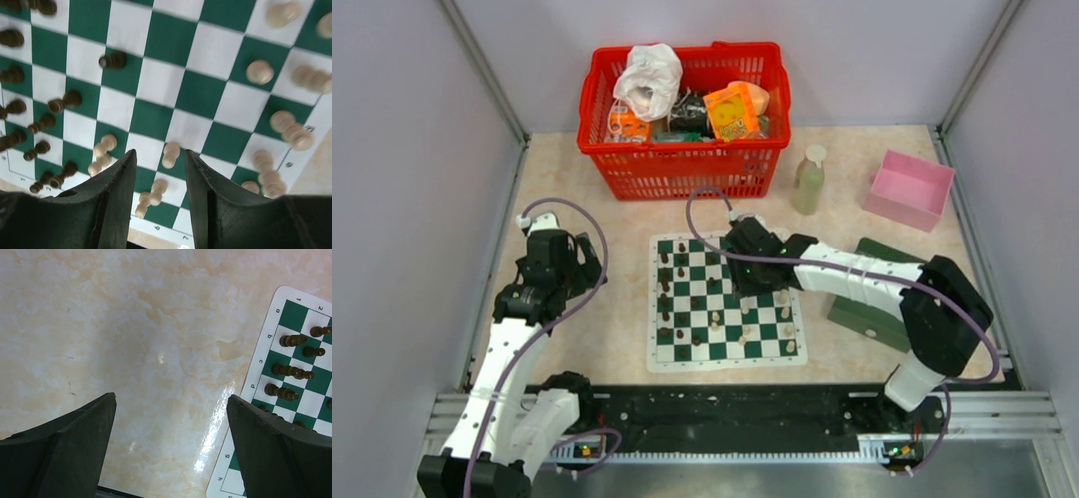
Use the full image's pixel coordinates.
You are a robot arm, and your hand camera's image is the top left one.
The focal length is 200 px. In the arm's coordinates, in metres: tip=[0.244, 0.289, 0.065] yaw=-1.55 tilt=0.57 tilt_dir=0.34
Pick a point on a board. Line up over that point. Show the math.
Board: at (171, 37)
Spot straight below the gripper: (172, 130)
Error right in the image ≈ -0.001 m
Error up in the image ≈ 0.083 m
Image right, in the arm's axes = (cos(yaw), sin(yaw)) = (cos(-1.55), sin(-1.55)) = (0.021, -1.000)
Image up, in the arm's axes = (-sin(yaw), cos(yaw)) = (1.000, 0.021)
Move = error right × image right + error up × image up = -0.001 × (0.021, -1.000) + 0.083 × (1.000, 0.021) = (0.083, 0.003) m
Goal = tip + move = (0.244, 0.289) + (0.083, 0.003) = (0.327, 0.292) m
Distance to move = √(0.083² + 0.003²) = 0.083 m
Lined up already (within 0.02 m)? 0.083 ≥ 0.02, so no
